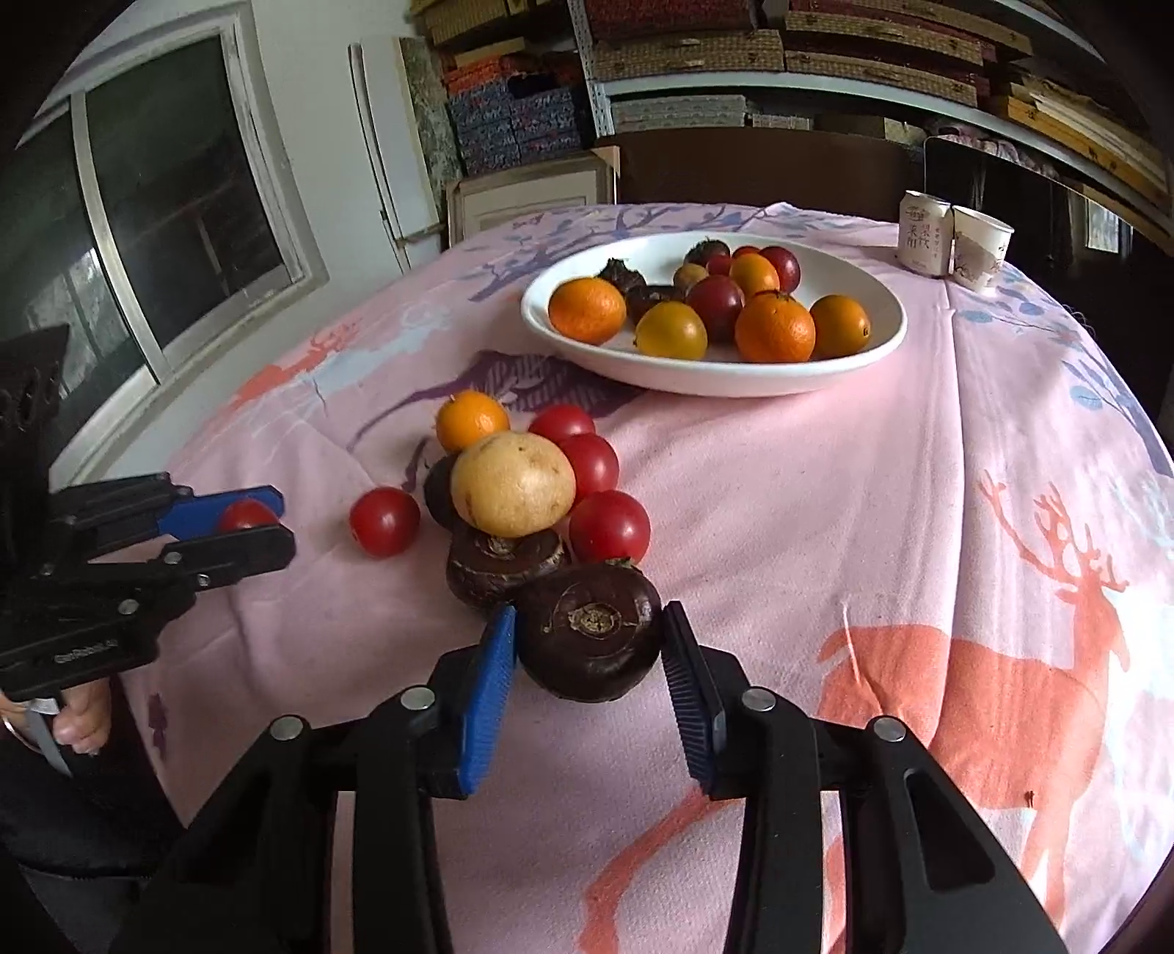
Vertical direction in the photo, the white bowl at column 719, row 376 to the dark brown fruit at column 588, row 624: down.
In this photo, the way the pale yellow fruit at column 511, row 481 must go, left or right, to reach the white bowl at column 719, row 376 is right.
toward the white bowl at column 719, row 376, the camera-relative depth direction for the dark brown fruit at column 588, row 624: farther
